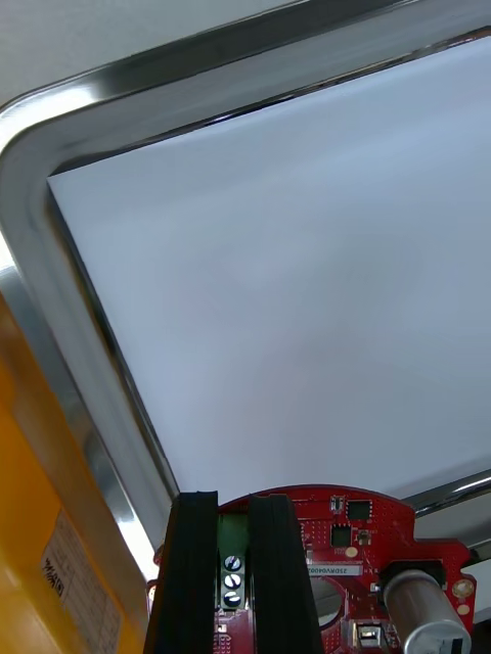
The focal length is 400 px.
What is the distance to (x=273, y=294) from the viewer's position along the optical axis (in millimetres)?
185

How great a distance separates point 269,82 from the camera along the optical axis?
15.4 cm

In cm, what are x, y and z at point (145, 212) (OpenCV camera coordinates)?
(-3.8, -4.5, 17.1)

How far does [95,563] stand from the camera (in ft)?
0.591

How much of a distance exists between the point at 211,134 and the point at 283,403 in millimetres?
127

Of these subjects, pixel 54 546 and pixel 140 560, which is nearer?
pixel 54 546

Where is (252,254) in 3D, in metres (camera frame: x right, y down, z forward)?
(0.007, -0.028, 0.180)

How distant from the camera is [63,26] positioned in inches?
6.09

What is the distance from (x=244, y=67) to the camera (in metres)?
0.140

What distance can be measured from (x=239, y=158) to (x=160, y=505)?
0.165 m

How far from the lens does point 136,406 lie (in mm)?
190

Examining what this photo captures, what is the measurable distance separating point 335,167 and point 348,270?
46mm

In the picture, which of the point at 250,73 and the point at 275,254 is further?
the point at 275,254

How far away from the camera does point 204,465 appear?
0.203 metres

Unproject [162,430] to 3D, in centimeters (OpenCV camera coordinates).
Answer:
(-3.6, 5.5, 19.6)

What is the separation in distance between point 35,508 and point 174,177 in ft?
0.471

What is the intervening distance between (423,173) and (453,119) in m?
0.026

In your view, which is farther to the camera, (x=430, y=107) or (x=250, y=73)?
(x=430, y=107)

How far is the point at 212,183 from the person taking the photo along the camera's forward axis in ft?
0.562

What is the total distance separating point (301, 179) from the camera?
17.4 centimetres

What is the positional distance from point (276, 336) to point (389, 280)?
0.194ft
